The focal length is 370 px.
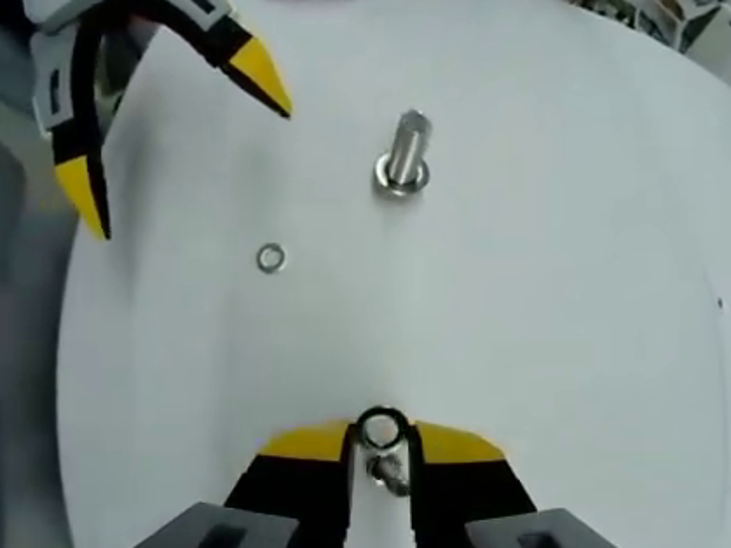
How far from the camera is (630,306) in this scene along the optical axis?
0.24 metres

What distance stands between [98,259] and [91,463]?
14.2 cm

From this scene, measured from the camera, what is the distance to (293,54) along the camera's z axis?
288 millimetres

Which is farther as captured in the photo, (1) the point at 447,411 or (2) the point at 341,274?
(2) the point at 341,274

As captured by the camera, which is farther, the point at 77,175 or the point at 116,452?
the point at 116,452

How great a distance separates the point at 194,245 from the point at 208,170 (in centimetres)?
5.9

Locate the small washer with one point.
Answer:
[367, 428]

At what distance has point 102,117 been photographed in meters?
0.24

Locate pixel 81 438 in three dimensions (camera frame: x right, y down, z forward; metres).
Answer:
(-0.188, 0.111, 0.173)

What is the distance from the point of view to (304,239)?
0.23 metres

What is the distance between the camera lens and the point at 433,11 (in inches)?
13.07

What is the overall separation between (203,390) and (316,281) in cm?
9.6

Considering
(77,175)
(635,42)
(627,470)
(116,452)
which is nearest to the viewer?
(77,175)

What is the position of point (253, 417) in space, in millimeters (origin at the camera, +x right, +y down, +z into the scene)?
(-64, 83, 194)

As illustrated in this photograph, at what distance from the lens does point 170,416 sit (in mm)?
188

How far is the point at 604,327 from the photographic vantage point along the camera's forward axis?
0.754 feet

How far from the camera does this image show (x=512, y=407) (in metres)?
0.21

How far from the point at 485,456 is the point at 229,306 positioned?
0.17m
